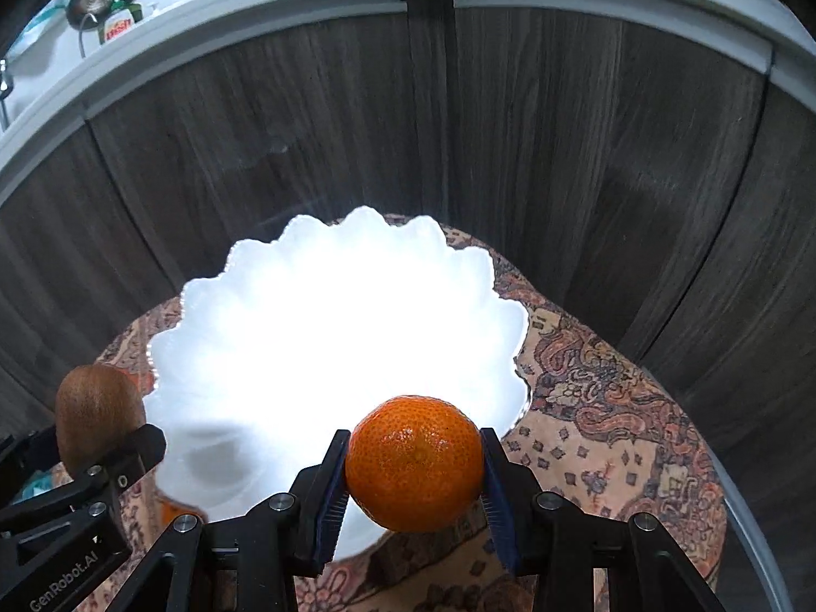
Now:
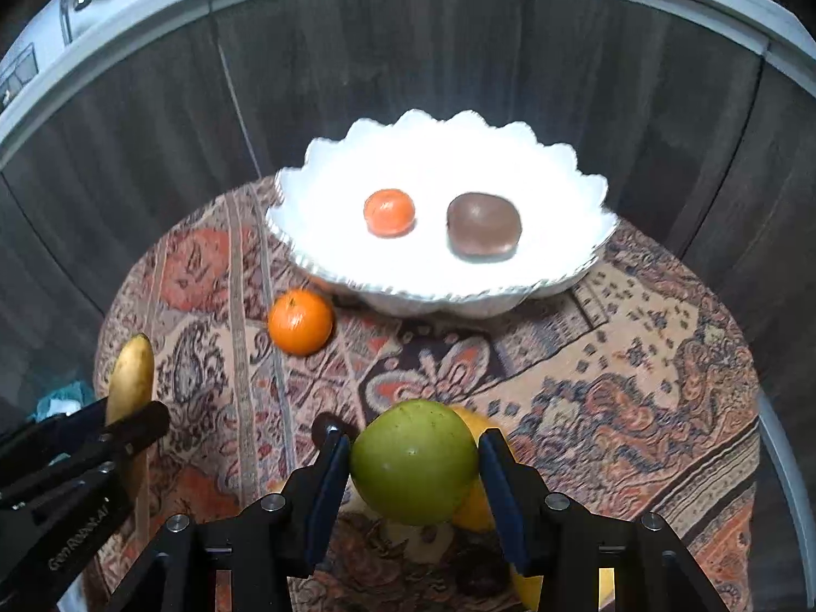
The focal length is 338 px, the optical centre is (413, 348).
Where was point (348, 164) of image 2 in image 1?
[228, 305]
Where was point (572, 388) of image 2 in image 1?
[461, 594]
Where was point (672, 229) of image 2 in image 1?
[635, 318]
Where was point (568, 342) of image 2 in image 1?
[465, 538]
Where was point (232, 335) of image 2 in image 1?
[146, 510]
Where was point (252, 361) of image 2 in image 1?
hidden
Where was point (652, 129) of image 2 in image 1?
[609, 191]
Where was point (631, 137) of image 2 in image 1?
[581, 201]
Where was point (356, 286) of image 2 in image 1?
hidden
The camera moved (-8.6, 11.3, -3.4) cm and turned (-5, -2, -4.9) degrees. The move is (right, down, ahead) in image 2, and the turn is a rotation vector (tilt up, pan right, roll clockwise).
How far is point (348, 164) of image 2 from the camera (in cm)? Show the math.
Same point in image 1: (228, 305)
Lens distortion: too large to triangulate
Estimated depth ≈ 30.5 cm
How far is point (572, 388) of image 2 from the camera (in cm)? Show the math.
Same point in image 1: (461, 594)
Lens distortion: too large to triangulate
Estimated depth ≈ 21.2 cm
